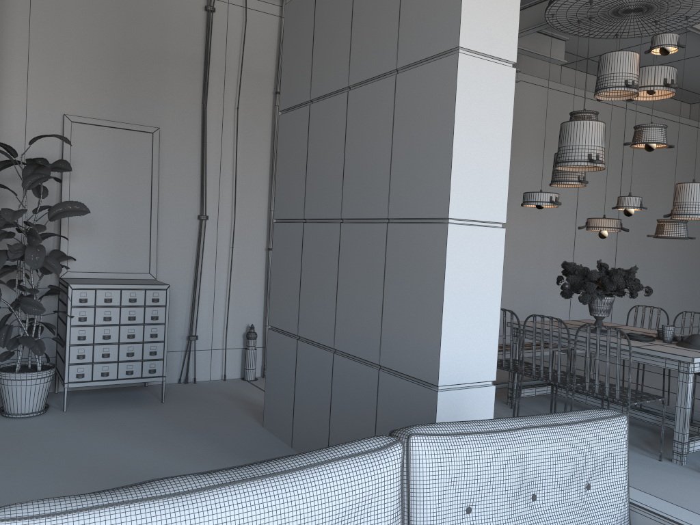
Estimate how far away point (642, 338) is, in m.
5.077
